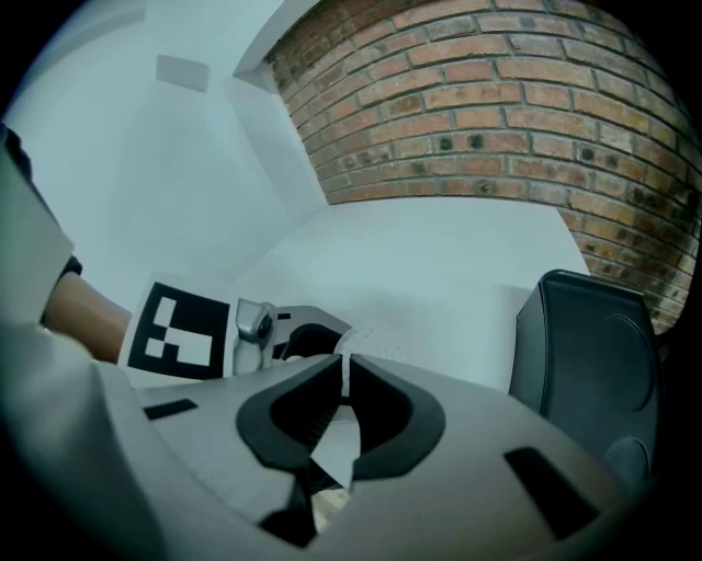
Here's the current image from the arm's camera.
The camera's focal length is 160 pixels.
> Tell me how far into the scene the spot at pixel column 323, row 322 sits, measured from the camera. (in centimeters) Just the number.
16.7
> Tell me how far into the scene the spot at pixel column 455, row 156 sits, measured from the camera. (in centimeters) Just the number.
32.7
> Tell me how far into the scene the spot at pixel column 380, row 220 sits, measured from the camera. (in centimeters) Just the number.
43.9
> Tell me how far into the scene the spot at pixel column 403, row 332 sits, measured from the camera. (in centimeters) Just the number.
20.2
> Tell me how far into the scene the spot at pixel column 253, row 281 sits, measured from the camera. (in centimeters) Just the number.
45.3
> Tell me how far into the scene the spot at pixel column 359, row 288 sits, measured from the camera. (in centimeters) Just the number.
28.6
